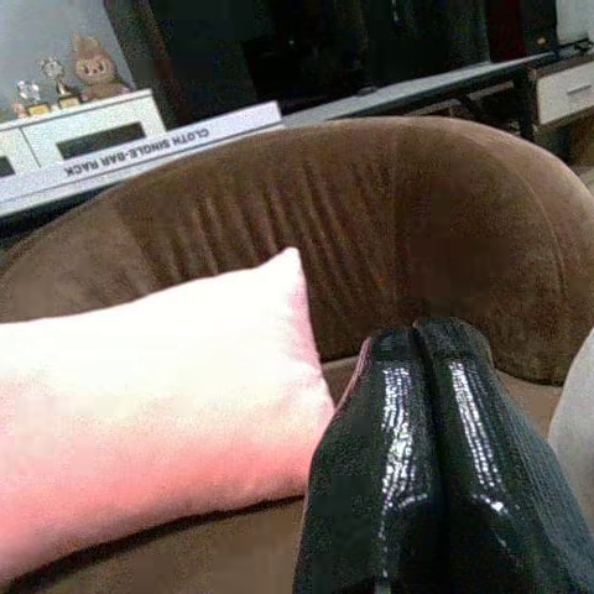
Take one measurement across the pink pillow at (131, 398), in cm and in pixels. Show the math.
Physical span ≈ 23.6 cm
Opposite edges: (109, 308), (161, 522)
Span in pixels = √((161 − 109)² + (522 − 308)²) = 220 px
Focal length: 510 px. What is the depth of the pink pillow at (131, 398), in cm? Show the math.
Depth = focal length × physical span ÷ span in pixels = 510 × 23.6 ÷ 220 = 54.7 cm
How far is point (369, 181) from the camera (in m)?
0.768
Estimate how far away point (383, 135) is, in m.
0.781
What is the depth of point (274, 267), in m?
0.606
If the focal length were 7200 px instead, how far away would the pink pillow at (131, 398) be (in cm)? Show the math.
Depth = focal length × physical span ÷ span in pixels = 7200 × 23.6 ÷ 220 = 772.4 cm
